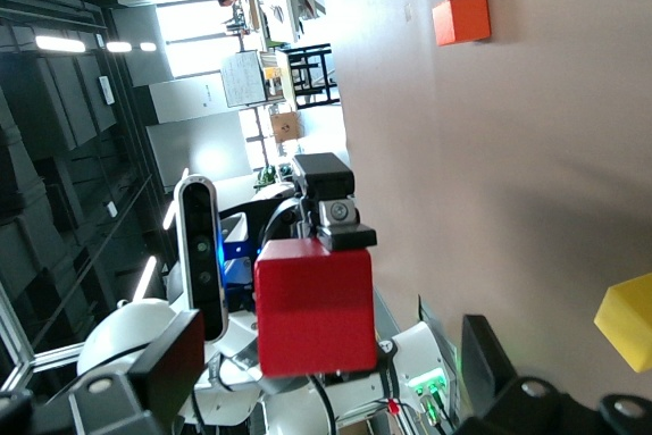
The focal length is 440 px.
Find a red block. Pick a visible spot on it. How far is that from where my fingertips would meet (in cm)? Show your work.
Where the fingertips would meet: pixel (337, 324), depth ≈ 16.4 cm
Red block: pixel (314, 292), depth ≈ 19.8 cm
Forward = object depth - fingertip depth = 19.8 - 16.4 = 3.4 cm
Right of the fingertips ≈ -1.3 cm
Down from the fingertips ≈ -0.2 cm
Distance = √(forward² + right² + down²) = √(3.4² + (-1.3)² + (-0.2)²) = 3.6 cm
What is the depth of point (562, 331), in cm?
49.7
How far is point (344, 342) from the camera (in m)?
0.198
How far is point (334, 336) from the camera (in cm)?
19.8
